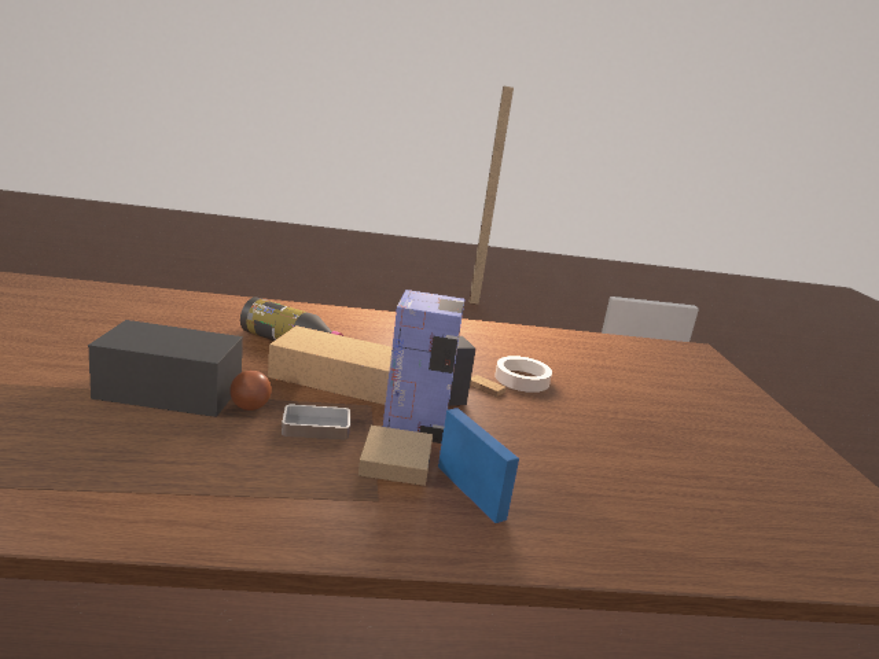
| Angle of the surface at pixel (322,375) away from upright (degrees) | 0 deg |
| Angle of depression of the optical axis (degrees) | 20 deg |
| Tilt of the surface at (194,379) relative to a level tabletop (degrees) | 90 deg |
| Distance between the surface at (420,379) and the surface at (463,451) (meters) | 0.13 m |
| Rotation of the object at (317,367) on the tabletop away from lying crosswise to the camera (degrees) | 14 deg |
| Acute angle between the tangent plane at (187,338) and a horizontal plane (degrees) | 0 deg |
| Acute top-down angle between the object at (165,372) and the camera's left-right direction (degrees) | 3 deg |
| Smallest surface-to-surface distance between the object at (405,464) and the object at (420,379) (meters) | 0.02 m |
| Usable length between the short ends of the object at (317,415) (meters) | 0.09 m |
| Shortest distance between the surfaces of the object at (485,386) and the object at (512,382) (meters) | 0.02 m |
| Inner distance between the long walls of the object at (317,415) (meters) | 0.05 m |
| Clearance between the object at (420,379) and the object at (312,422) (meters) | 0.05 m |
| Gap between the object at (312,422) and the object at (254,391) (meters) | 0.03 m |
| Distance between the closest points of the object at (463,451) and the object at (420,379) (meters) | 0.05 m |
